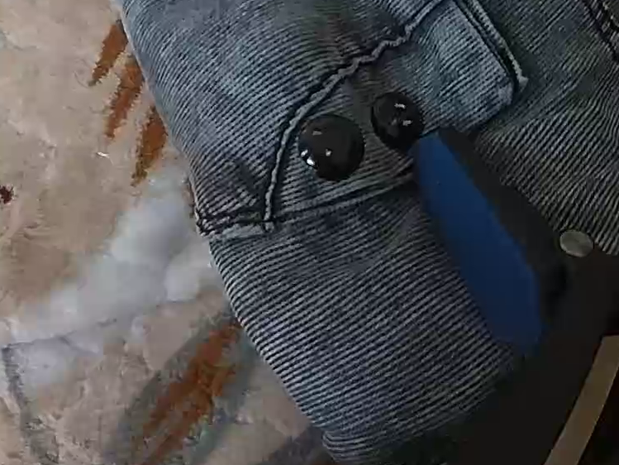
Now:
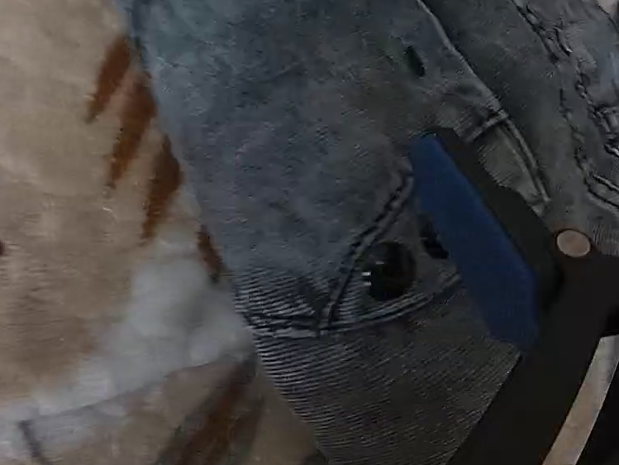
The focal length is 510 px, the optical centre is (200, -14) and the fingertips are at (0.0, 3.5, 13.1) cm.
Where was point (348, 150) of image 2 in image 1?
[275, 23]
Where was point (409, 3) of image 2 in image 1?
out of view
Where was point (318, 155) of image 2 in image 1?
[243, 31]
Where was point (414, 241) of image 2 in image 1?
[363, 122]
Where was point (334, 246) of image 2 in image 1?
[264, 119]
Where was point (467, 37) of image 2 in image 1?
out of view
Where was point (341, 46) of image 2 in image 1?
out of view
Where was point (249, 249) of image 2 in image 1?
[192, 143]
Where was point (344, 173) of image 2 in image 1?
[270, 44]
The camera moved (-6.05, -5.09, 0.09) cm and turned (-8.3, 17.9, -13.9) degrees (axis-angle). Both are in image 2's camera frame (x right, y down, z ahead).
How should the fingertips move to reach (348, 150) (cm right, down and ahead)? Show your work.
In image 1: (275, 23)
Lens distortion: significant, but it mostly cancels in the depth
Without the rotation = (275, 23) rotated by (8.3, -17.9, 13.9) degrees = (114, -53)
Shift in x = 114 - 348 = -234 px
Pixels from centre = 114 - 200 = -86 px
Depth = (focal length * move right - pixels from centre * move ahead) / shift = (510 * (-6.05) - (-86) * 0.09) / (-234) = (-3085.5 - (-7.74)) / (-234) = -3077.76 / (-234) = 13.2 cm
Right of the camera ≈ 4.1 cm
Down from the camera ≈ 4.5 cm
Offset = (right, down, depth) - fingertips = (4.1, 4.5, 13.2) - (0.0, 3.5, 13.1) = (4.1, 1.0, 0.1) cm
If I closed now, would that point be between the fingertips? maybe
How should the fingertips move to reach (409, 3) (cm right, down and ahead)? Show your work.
In image 1: out of view, so can't triangulate
Depth by eye ≈ 14.5 cm
Right of the camera ≈ 6.3 cm
Down from the camera ≈ 0.5 cm
Offset = (right, down, depth) - fingertips = (6.3, 0.5, 14.5) - (0.0, 3.5, 13.1) = (6.3, -3.0, 1.4) cm
If I closed now, would that point be between the fingertips? no
